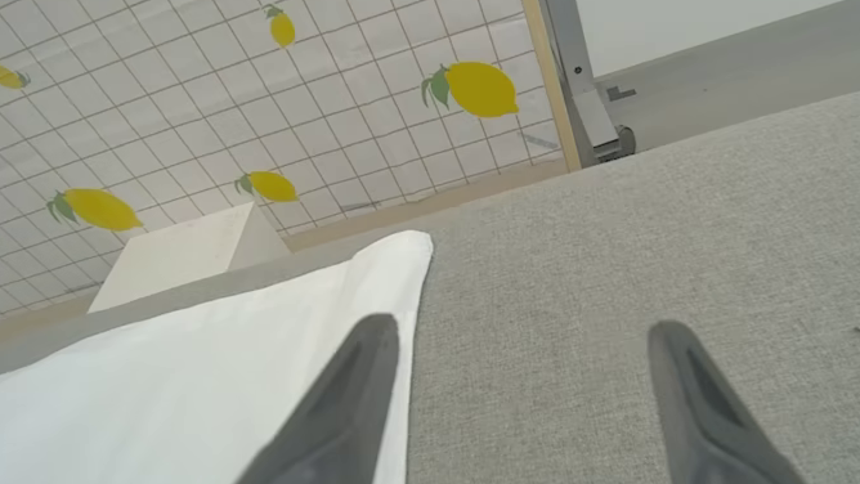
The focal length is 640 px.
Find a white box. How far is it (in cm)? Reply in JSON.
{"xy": [186, 255], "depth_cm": 84.7}
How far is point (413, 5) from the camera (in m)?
0.718
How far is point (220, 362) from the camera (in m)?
0.326
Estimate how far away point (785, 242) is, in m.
0.277
